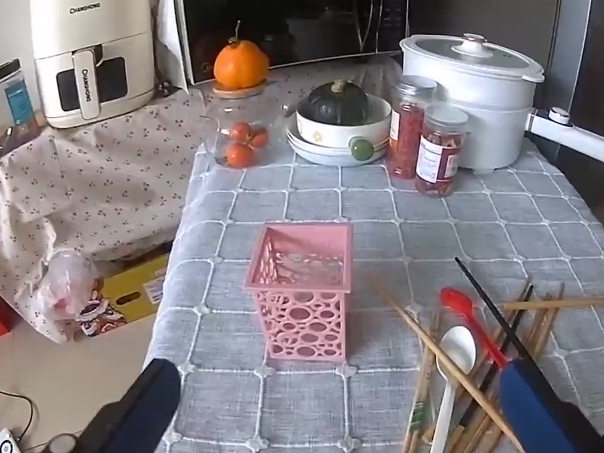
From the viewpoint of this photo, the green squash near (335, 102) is 53.0 cm away.
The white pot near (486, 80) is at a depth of 45.0 cm.
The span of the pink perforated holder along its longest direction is 11.8 cm.
